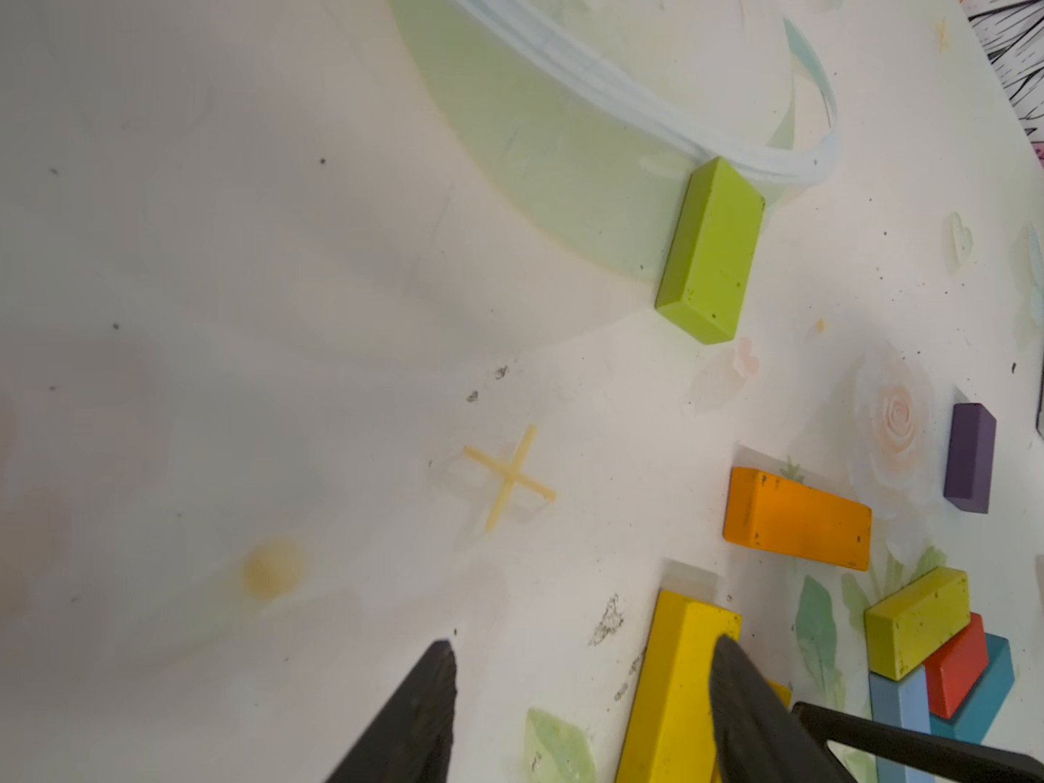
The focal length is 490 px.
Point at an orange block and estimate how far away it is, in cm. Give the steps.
Location: (784, 518)
Endpoints: (792, 555), (807, 486)
Apparent size = √((807 - 792)² + (555 - 486)²) = 71 px
Physical size ≈ 2.8 cm
Distance from the camera = focal length · physical size / apparent size = 490 · 2.8 / 71 = 19.3 cm
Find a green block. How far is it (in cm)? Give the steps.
Location: (701, 291)
Endpoints: (691, 334), (735, 170)
Apparent size = √((735 - 691)² + (334 - 170)²) = 170 px
Physical size ≈ 6.4 cm
Distance from the camera = focal length · physical size / apparent size = 490 · 6.4 / 170 = 18.4 cm
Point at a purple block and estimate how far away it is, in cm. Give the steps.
Location: (972, 421)
Endpoints: (965, 511), (974, 403)
Apparent size = √((974 - 965)² + (511 - 403)²) = 108 px
Physical size ≈ 6.5 cm
Distance from the camera = focal length · physical size / apparent size = 490 · 6.5 / 108 = 29.5 cm
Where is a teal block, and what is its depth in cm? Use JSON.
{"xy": [972, 720], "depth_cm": 28.1}
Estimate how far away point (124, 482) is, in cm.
10.0
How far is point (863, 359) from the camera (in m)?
0.264
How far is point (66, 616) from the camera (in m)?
0.094
